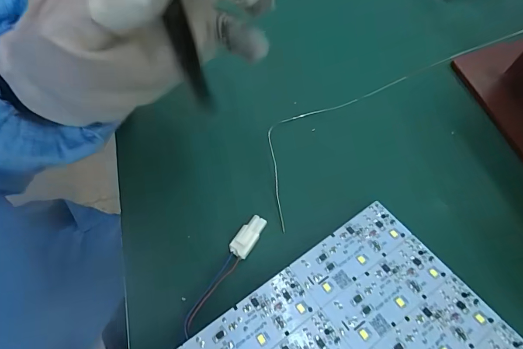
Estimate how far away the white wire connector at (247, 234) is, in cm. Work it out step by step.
Edge pixels: (262, 217), (234, 255)
Real size ≈ 2.6 cm
Size in pixels = √((262 − 234)² + (255 − 217)²) = 47 px
Focal length ≈ 330 px
Depth = focal length × real size ÷ size in pixels = 330 × 2.6 ÷ 47 = 18.3 cm
